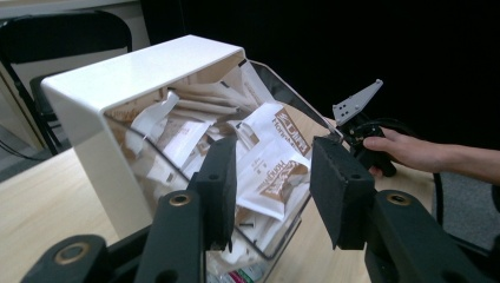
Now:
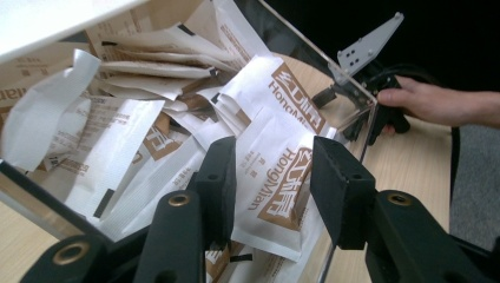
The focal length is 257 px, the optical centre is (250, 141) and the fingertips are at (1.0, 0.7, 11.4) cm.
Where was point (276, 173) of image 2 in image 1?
[272, 173]
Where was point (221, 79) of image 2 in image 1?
[241, 116]
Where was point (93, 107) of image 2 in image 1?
[166, 125]
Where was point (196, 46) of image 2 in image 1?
[228, 94]
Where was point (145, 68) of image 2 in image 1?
[196, 105]
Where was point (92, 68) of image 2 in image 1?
[174, 102]
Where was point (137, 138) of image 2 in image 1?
[192, 142]
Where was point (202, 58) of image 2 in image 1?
[231, 101]
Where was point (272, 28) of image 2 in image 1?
[278, 86]
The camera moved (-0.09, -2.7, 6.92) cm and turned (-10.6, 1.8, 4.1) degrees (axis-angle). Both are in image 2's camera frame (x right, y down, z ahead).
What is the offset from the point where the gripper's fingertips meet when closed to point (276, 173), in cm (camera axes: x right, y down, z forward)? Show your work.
Same point in image 1: (272, 173)
Lens distortion: small
Without the rotation = (272, 173) rotated by (10.6, -1.8, -4.1) degrees = (264, 124)
Parallax in y = 124 - 173 = -49 px
Pixels from centre = 124 - 141 = -17 px
Depth = (focal length * move down - pixels from centre * move ahead) / parallax = (257 * (-2.7) - (-17) * 6.92) / (-49) = (-693.9 - (-117.64)) / (-49) = -576.26 / (-49) = 11.8 cm
Right of the camera = (x - centre x) * depth / focal length = (276 - 250) * 11.8 / 257 = 1.2 cm
Down from the camera = (y - centre y) * depth / focal length = (173 - 141) * 11.8 / 257 = 1.5 cm
From the fingertips = (right, down, depth) - fingertips = (1.2, 1.5, 11.8) - (1.0, 0.7, 11.4) = (0.2, 0.8, 0.4) cm
Between the fingers? yes
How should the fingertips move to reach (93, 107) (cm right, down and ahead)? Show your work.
Same point in image 1: (166, 125)
Lens distortion: small
Without the rotation = (166, 125) rotated by (10.6, -1.8, -4.1) degrees = (152, 82)
Parallax in x = 152 - 93 = 59 px
Pixels from centre = 152 - 250 = -98 px
Depth = (focal length * move right - pixels from centre * move ahead) / parallax = (257 * (-0.09) - (-98) * 6.92) / 59 = (-23.13 - (-678.16)) / 59 = 655.03 / 59 = 11.1 cm
Right of the camera = (x - centre x) * depth / focal length = (93 - 250) * 11.1 / 257 = -6.8 cm
Down from the camera = (y - centre y) * depth / focal length = (107 - 141) * 11.1 / 257 = -1.5 cm
From the fingertips = (right, down, depth) - fingertips = (-6.8, -1.5, 11.1) - (1.0, 0.7, 11.4) = (-7.8, -2.2, -0.3) cm
Between the fingers? no
